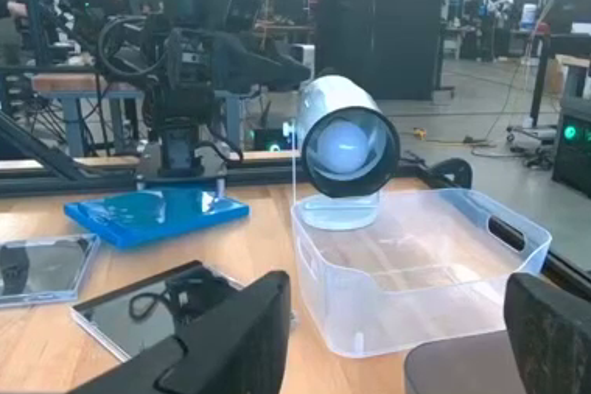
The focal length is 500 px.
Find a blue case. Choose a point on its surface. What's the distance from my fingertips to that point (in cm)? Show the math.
Where the fingertips would meet: pixel (399, 306), depth ≈ 10.9 cm
Blue case: pixel (139, 218), depth ≈ 56.9 cm
Forward = object depth − fingertip depth = 56.9 − 10.9 = 46.0 cm
Right of the fingertips ≈ -25.1 cm
Down from the fingertips ≈ -2.0 cm
Total distance = √(forward² + right² + down²) = √(46.0² + (-25.1)² + (-2.0)²) = 52.4 cm
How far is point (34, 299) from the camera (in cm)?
43.4
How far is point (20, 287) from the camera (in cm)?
45.2
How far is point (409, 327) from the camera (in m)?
0.384
